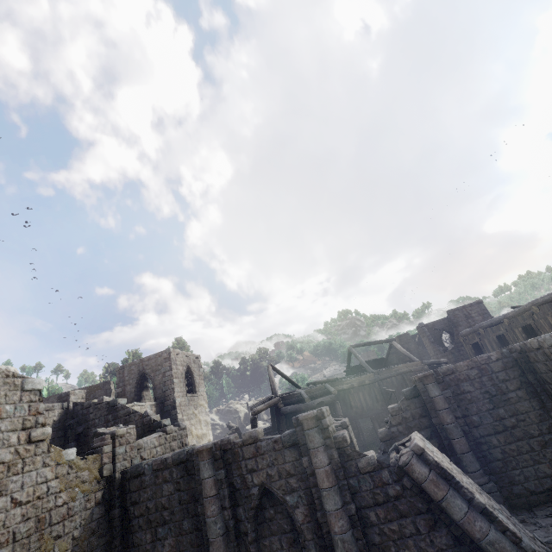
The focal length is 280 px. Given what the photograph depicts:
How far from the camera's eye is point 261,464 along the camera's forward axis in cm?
1094

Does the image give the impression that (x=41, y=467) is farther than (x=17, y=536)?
Yes

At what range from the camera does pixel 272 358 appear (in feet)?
237

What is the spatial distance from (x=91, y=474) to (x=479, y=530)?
14347mm

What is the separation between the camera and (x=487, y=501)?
8727 millimetres

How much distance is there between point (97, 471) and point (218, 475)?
5.64 meters

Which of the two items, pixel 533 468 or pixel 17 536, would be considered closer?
pixel 17 536

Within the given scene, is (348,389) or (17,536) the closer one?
(17,536)

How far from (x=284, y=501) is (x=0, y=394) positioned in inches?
438

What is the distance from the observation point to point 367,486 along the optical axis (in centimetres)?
964

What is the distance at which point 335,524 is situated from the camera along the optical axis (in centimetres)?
910

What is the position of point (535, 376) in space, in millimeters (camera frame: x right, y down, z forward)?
(12010, 4656, 12789)

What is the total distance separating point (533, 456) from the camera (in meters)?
12.1

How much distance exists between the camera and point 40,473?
10.2m

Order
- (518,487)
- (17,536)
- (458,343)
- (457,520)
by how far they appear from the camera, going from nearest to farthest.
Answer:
1. (457,520)
2. (17,536)
3. (518,487)
4. (458,343)

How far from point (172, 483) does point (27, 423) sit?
6.10 meters

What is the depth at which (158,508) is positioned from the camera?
11.6m

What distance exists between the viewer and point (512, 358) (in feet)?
44.3

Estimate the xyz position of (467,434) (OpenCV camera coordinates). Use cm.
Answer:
(900, 742, 1295)

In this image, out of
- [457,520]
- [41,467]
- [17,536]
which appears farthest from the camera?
[41,467]

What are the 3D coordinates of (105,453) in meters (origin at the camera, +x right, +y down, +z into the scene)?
(-7.76, 8.08, 12.58)

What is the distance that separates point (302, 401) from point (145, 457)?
43.7 feet

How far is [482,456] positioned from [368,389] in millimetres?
12390
